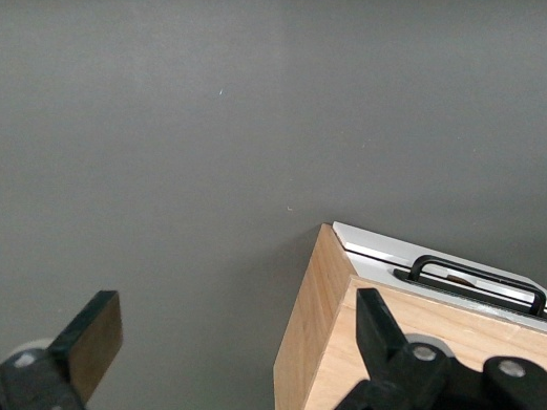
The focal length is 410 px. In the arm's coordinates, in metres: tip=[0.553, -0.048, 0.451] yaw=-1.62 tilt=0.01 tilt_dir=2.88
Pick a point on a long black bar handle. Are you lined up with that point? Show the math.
Long black bar handle: pixel (424, 260)
Going straight down, the gripper lands at: (260, 174)
Offset right in the image ≈ 0.194 m
Offset up in the image ≈ -0.087 m
Image right, in the arm's axes = (cos(yaw), sin(yaw)) = (cos(-1.62), sin(-1.62)) = (-0.049, -0.999)
Image up, in the arm's axes = (-sin(yaw), cos(yaw)) = (0.999, -0.049)
Move = offset right * image right + offset up * image up = 0.194 * (-0.049, -0.999) + (-0.087) * (0.999, -0.049) = (-0.096, -0.190) m
Goal = tip + move = (0.553, -0.048) + (-0.096, -0.190) = (0.457, -0.238) m
Length of the move = sqrt((-0.096)^2 + (-0.190)^2) = 0.213 m
Lined up (within 0.02 m)? 0.213 >= 0.02, so no
